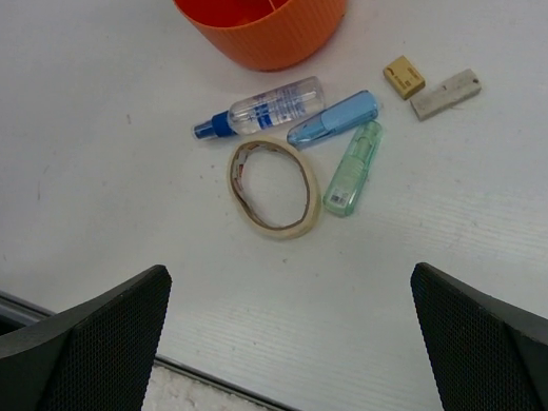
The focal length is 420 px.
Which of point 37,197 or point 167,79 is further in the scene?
point 37,197

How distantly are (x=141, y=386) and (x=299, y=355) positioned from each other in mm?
235

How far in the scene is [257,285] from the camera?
0.368 meters

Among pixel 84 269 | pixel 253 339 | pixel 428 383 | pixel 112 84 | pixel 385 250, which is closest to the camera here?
pixel 428 383

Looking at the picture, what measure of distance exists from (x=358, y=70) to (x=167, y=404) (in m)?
0.348

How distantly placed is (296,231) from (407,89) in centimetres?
15.3

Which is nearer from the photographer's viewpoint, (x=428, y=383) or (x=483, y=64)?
(x=428, y=383)

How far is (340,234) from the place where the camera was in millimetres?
351

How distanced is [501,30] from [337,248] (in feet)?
0.756

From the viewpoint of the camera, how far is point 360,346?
0.323 meters

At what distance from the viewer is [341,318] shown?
0.334 m

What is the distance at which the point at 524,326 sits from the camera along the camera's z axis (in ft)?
0.284

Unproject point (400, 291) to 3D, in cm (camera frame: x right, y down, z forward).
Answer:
(10.1, 6.8, 32.2)

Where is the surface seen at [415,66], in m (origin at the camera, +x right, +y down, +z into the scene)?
(0.125, -0.122, 0.363)

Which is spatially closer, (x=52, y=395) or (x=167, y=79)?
(x=52, y=395)

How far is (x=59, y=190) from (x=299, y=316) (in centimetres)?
32.2

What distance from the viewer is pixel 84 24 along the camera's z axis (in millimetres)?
538

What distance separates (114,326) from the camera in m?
0.106

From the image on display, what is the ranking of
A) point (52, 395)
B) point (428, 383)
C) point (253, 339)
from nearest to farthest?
1. point (52, 395)
2. point (428, 383)
3. point (253, 339)

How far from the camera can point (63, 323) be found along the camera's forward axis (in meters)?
0.095

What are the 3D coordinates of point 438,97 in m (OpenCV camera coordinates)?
(0.136, -0.089, 0.337)

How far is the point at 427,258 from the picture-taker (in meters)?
0.321

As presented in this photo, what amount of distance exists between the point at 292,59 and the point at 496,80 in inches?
7.00
